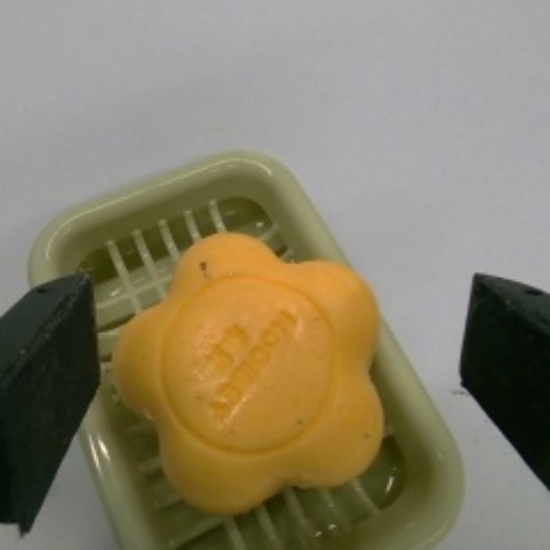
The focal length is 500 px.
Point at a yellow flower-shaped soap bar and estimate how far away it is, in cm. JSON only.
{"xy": [241, 360], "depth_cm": 10.4}
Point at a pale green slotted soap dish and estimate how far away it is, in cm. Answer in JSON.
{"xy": [120, 237], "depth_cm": 15.6}
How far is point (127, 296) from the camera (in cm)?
15.6
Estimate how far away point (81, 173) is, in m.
0.189
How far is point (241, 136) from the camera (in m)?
0.198
